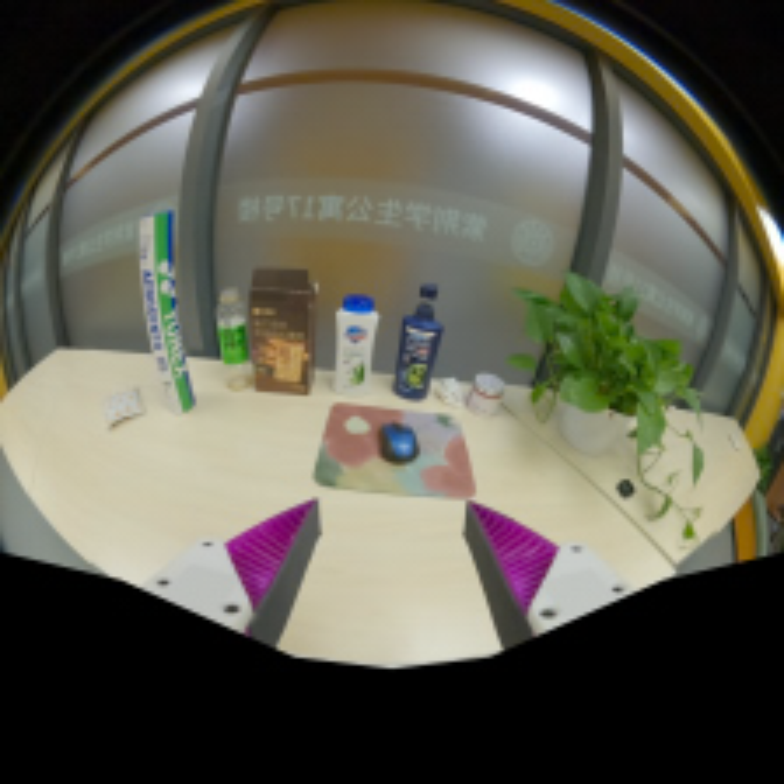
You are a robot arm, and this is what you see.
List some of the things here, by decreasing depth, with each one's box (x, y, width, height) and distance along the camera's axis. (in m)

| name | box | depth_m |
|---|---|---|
| white small packet | [434, 378, 32, 28] | 0.653 |
| white small jar | [466, 374, 38, 42] | 0.607 |
| dark blue pump bottle | [392, 284, 52, 115] | 0.564 |
| white bottle with blue cap | [332, 294, 46, 102] | 0.544 |
| green plastic bottle | [217, 287, 35, 105] | 0.533 |
| brown box | [248, 270, 67, 126] | 0.500 |
| colorful mouse pad | [315, 402, 161, 98] | 0.491 |
| blue computer mouse | [378, 424, 42, 42] | 0.489 |
| potted green plant | [514, 273, 190, 266] | 0.485 |
| small black object | [616, 480, 18, 17] | 0.461 |

